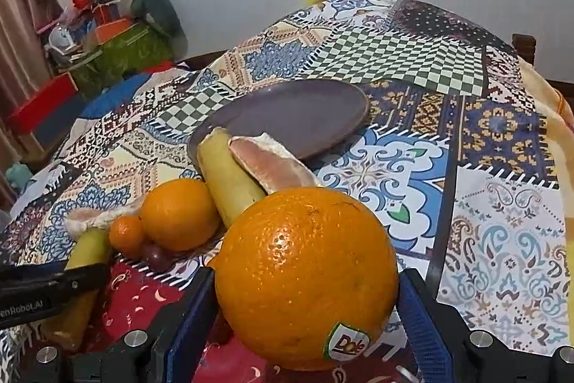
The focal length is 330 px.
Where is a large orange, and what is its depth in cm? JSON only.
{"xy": [307, 277], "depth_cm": 9.0}
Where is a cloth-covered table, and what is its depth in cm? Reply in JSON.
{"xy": [500, 214], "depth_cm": 21.2}
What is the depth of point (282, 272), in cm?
9.1
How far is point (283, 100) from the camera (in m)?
0.38
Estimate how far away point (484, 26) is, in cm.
117.0
